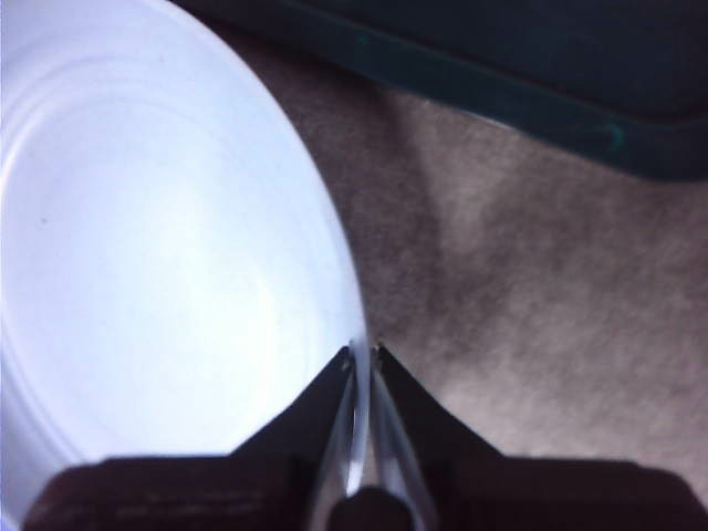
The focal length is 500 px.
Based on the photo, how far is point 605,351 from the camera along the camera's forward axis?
119 millimetres

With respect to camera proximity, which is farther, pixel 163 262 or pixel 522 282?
pixel 163 262

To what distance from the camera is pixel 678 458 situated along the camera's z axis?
117 millimetres

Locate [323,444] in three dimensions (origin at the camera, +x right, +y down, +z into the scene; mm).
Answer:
(-7, 30, 83)

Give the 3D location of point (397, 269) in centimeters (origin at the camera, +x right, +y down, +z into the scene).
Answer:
(0.9, 0.1, 13.5)

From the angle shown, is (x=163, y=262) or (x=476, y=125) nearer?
(x=476, y=125)

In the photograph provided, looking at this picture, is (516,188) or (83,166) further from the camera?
(83,166)

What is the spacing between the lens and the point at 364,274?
14.0cm

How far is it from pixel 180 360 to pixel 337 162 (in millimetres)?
86

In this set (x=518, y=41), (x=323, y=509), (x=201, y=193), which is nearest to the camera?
(x=323, y=509)

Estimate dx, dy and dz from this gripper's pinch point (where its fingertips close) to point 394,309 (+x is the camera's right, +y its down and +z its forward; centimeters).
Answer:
(0.8, -1.7, 1.5)

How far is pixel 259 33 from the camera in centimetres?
13.4

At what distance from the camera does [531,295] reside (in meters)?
0.12

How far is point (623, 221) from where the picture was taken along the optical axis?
0.11 meters

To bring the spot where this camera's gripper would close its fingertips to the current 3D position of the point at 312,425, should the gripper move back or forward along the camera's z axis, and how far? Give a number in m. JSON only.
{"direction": "back", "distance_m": 0.035}

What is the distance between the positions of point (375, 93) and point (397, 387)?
7.4 centimetres

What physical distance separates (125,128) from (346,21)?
0.08 meters

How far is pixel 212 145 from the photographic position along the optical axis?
0.478 feet

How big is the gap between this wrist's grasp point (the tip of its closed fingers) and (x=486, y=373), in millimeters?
33

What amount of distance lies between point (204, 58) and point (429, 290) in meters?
0.09

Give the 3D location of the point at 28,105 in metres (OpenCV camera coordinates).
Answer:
(-0.110, -0.052, 0.164)

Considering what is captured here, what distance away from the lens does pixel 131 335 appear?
0.17 metres

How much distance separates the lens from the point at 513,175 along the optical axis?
119mm

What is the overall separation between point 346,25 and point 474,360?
0.298ft

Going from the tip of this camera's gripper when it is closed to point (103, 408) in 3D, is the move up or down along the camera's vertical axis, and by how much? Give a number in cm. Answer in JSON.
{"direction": "down", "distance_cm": 2.3}

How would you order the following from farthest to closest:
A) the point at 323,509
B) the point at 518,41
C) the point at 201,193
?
the point at 201,193, the point at 518,41, the point at 323,509

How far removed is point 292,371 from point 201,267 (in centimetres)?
4.3
